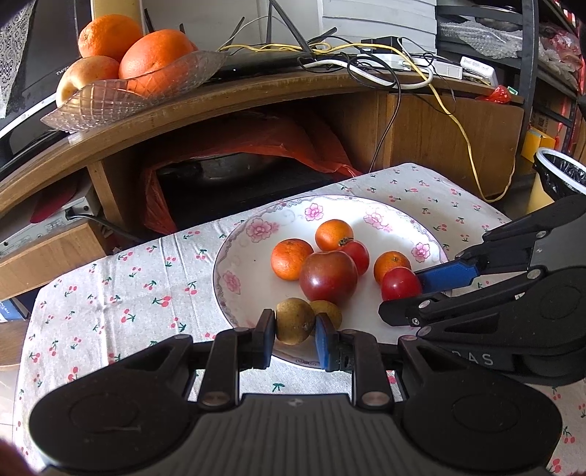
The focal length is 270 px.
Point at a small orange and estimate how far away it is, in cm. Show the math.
Position in the image: (289, 253)
Edge pixels: (278, 276), (300, 239)
Span in the image = √((300 − 278)² + (276 − 239)²) = 43 px
Real span ≈ 3.4 cm
Depth = focal length × real span / span in the image = 270 × 3.4 / 43 = 21.3 cm
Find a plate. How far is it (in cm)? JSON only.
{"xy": [247, 286], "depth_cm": 21.0}
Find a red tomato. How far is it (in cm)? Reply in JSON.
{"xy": [399, 283], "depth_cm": 17.4}
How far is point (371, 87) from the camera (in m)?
0.28
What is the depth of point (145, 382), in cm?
5.9
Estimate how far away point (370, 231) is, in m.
0.25
